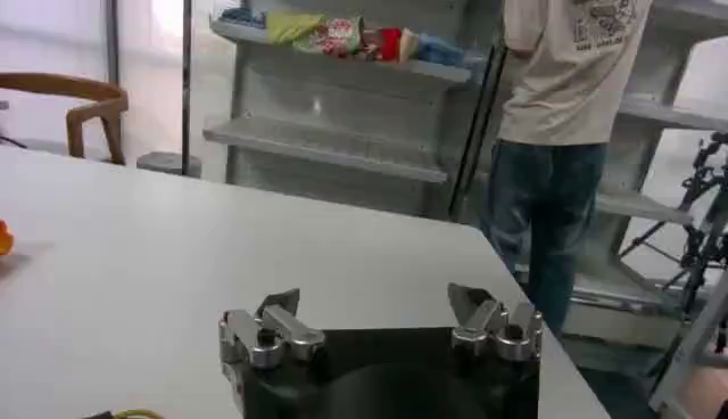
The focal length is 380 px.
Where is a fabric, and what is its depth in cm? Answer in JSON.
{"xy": [544, 177], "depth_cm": 114.9}
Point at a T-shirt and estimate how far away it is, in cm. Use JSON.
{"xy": [580, 34], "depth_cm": 100.6}
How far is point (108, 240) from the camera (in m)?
0.444
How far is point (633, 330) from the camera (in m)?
1.473
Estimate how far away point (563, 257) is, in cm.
124.4
